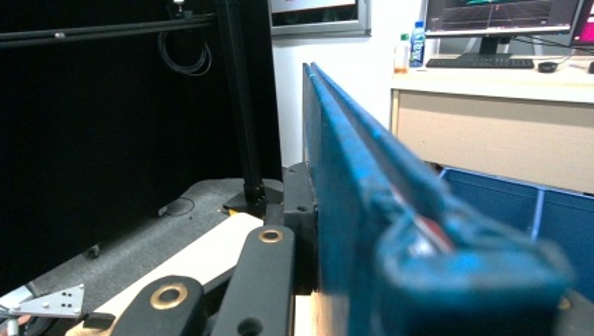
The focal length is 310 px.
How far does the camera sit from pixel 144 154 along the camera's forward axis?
1.524 meters

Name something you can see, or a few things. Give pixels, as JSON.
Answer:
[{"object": "blue book", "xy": [357, 160]}]

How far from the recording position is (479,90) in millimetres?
1209

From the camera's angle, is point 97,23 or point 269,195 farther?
point 269,195

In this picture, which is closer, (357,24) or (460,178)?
(460,178)

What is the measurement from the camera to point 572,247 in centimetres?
27.8

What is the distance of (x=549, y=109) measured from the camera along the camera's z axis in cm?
110.8

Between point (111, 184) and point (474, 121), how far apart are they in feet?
5.442

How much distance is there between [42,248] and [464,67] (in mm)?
2025

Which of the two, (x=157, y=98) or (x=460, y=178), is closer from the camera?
(x=460, y=178)

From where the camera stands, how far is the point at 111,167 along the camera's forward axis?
1.405 metres

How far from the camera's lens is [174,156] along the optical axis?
167.0cm

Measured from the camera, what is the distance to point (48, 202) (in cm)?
123.7

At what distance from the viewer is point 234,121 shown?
1658 millimetres

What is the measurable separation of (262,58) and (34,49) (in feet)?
2.852

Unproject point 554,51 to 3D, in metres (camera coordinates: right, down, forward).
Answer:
(1.230, -0.558, 1.439)

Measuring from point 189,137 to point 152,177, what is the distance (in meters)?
0.291

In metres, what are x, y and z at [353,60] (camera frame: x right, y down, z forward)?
(0.280, -0.521, 1.476)
